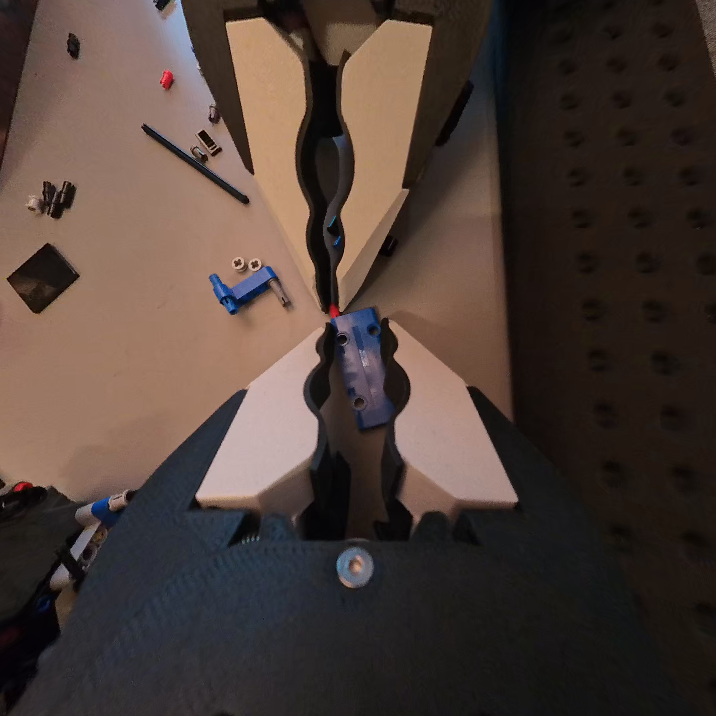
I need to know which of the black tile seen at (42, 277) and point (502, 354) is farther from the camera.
The black tile seen at (42, 277).
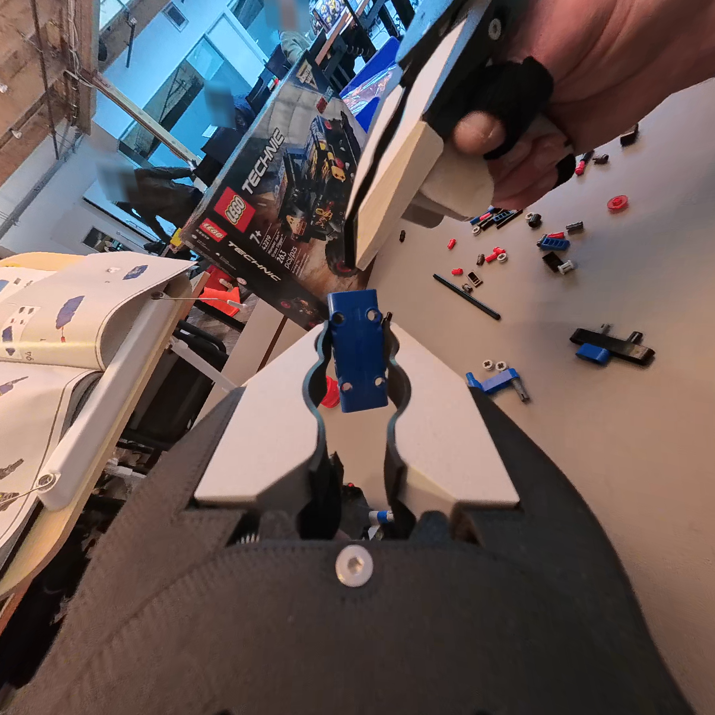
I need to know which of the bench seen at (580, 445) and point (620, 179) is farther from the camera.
Point (620, 179).
